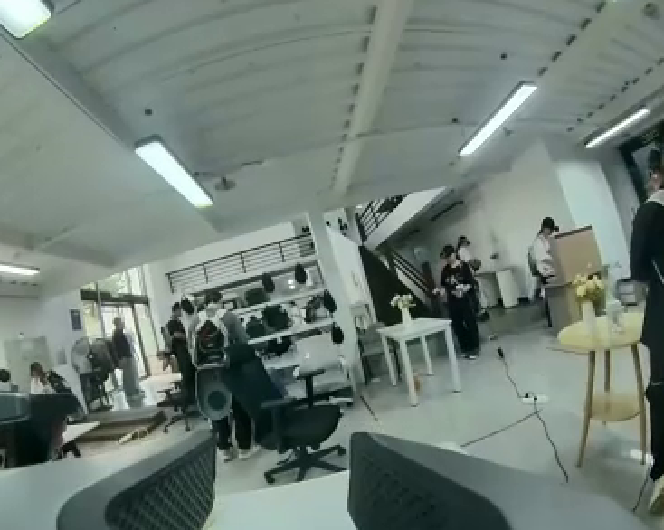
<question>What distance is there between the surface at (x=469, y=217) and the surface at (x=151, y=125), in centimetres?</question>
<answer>About 503.0cm.</answer>
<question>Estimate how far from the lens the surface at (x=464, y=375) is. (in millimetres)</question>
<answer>About 2910mm.</answer>
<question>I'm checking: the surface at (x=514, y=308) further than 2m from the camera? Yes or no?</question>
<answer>Yes.</answer>
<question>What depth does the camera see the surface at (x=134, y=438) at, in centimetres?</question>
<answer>About 264.6cm.</answer>
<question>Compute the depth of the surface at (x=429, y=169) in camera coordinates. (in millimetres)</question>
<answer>About 4260mm.</answer>
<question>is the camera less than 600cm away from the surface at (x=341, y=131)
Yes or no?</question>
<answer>Yes.</answer>
